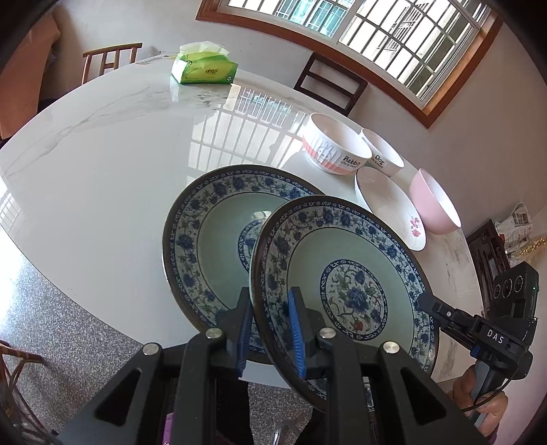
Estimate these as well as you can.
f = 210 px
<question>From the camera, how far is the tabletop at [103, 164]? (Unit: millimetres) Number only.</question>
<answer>180</answer>
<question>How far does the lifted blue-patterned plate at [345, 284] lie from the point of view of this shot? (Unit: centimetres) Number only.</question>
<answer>16.7</answer>
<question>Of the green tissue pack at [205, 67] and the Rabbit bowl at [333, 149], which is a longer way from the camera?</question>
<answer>green tissue pack</answer>
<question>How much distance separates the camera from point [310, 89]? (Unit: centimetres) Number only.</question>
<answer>95.9</answer>
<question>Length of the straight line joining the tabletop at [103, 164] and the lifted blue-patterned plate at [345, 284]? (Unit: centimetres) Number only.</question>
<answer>29.1</answer>
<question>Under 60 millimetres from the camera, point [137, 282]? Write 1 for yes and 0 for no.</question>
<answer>0</answer>
